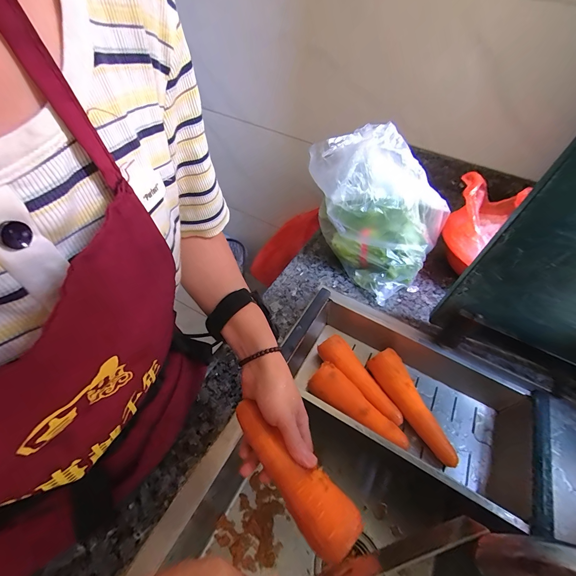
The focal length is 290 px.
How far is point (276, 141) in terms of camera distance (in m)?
1.10

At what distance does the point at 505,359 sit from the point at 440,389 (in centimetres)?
11.5

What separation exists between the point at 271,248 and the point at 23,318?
1090 mm

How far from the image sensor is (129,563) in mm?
297

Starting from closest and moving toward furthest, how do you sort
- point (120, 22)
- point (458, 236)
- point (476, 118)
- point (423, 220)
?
point (120, 22) < point (423, 220) < point (458, 236) < point (476, 118)

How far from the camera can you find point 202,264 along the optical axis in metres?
0.34

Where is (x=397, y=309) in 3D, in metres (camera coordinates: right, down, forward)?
(0.204, 0.040, 0.541)

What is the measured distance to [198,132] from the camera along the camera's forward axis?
261 mm

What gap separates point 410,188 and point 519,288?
203 mm

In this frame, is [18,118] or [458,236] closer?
[18,118]

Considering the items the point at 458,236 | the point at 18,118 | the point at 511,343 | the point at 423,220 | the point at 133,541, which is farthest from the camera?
the point at 458,236

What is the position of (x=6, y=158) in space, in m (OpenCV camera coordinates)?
(-0.118, -0.054, 0.123)

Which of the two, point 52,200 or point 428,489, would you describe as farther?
point 428,489

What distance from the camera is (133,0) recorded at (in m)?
0.17

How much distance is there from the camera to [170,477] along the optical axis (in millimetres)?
347

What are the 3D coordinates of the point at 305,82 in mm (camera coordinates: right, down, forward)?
(61, -720, 1022)

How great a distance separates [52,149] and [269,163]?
1092 millimetres

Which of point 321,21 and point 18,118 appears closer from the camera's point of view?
point 18,118

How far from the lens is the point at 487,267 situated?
384 mm

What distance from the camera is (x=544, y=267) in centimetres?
34.9

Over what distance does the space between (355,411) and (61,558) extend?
0.36 m

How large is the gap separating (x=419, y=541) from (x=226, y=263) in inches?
22.22

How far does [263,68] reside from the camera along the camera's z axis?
103.8 centimetres
